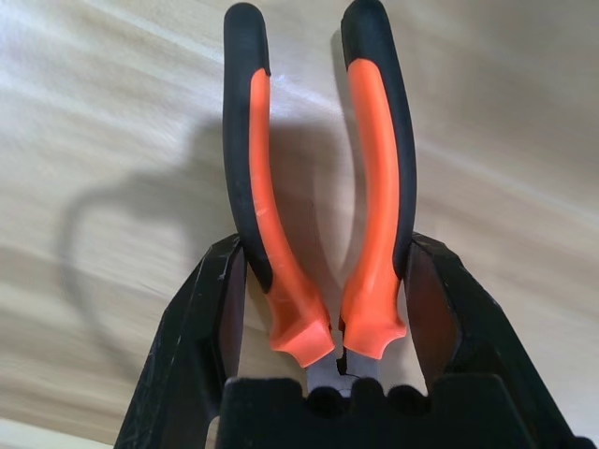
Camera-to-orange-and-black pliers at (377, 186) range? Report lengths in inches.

About 4.1 inches

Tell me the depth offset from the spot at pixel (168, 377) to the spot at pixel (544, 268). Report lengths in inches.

About 2.5 inches

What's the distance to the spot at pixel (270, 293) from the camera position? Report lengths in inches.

About 4.3 inches

